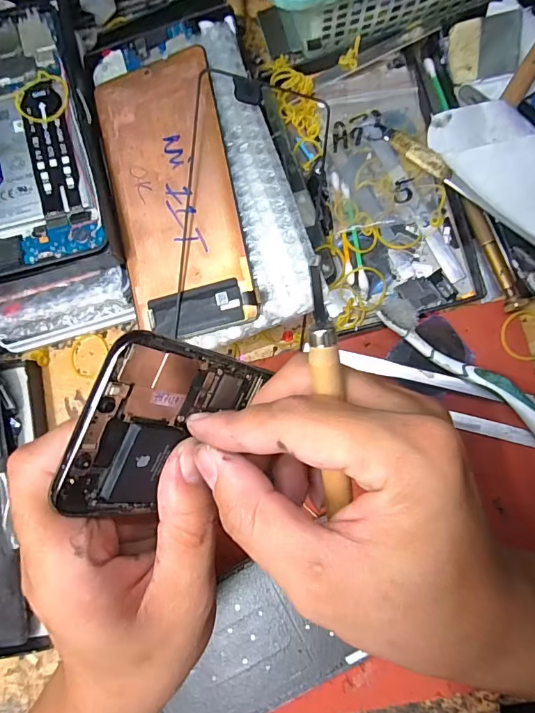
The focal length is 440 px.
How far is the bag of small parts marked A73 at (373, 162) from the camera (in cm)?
26.6
